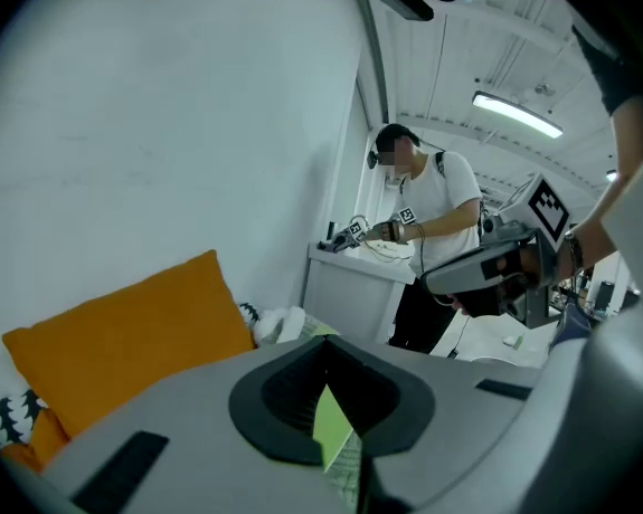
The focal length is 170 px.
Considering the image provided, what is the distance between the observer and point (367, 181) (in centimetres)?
239.4

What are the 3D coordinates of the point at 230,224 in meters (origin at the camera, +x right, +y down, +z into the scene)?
(-0.218, -0.079, 0.374)

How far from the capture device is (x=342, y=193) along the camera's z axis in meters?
1.764

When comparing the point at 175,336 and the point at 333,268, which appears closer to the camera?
the point at 175,336

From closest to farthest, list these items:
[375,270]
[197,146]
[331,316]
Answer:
1. [197,146]
2. [375,270]
3. [331,316]

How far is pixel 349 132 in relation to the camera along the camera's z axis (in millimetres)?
1470

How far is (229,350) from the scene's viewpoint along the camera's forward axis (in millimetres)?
257

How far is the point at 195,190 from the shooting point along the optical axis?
26.7 cm

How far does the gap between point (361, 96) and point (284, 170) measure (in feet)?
6.499

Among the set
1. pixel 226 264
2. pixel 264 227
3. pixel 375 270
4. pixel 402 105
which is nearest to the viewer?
pixel 226 264

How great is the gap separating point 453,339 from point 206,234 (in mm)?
2252

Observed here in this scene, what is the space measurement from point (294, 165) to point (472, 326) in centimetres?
276.6

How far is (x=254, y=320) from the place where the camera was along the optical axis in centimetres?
43.8

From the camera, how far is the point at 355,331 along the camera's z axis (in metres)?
0.807

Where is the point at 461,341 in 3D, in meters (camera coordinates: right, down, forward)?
(1.517, 0.934, 1.423)

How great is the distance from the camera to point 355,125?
5.159 feet

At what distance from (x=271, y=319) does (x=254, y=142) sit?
16.79 inches

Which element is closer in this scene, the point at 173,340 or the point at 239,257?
the point at 173,340

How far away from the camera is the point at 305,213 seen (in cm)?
71.1

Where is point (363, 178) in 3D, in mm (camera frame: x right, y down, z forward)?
(648, -1203, 2383)

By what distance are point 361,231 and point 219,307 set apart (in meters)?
0.712

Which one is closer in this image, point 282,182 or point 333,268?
point 282,182

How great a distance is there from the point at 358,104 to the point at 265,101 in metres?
1.850
